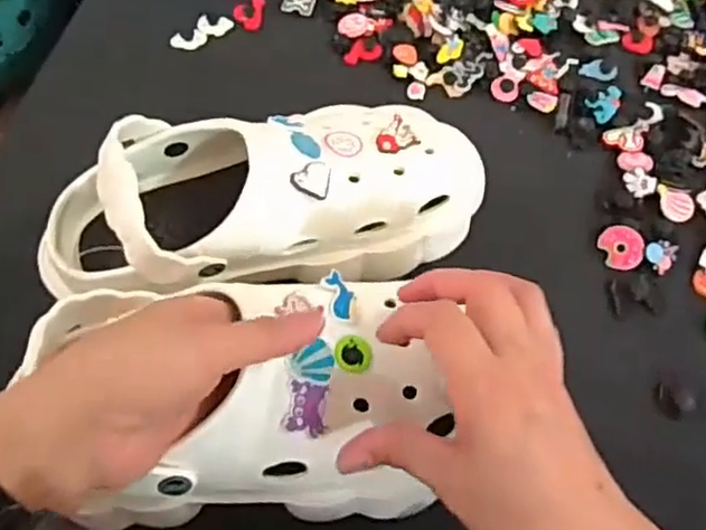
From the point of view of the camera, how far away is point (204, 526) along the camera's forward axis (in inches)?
22.97

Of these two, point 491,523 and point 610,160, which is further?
point 610,160

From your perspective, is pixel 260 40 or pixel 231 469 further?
pixel 260 40

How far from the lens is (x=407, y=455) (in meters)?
0.336

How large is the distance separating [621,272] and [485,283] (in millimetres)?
187

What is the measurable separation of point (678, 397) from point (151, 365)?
12.31 inches

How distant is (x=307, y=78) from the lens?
0.579 metres

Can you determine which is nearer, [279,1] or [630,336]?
[630,336]

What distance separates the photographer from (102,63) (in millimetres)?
577

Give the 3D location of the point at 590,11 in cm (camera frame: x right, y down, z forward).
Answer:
(20.0, -21.3, 60.8)

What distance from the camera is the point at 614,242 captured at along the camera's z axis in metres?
0.500

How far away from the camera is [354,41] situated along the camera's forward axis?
0.591 m

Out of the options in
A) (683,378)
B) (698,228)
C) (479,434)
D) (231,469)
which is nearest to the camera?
(479,434)

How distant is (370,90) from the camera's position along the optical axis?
57.0 centimetres

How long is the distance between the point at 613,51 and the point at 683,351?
258 mm

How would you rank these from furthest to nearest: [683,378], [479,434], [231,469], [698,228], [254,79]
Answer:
1. [254,79]
2. [698,228]
3. [683,378]
4. [231,469]
5. [479,434]

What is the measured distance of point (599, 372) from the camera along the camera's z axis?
0.461 m

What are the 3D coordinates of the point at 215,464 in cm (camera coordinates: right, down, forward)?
(-6.6, 9.5, 36.4)

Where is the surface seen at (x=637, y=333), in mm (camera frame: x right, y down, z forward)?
(178, 42, 472)

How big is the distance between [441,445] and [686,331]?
227 millimetres

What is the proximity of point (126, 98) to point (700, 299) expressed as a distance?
436 mm

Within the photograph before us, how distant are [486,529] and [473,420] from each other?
0.044 metres

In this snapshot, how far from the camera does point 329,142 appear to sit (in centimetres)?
44.1
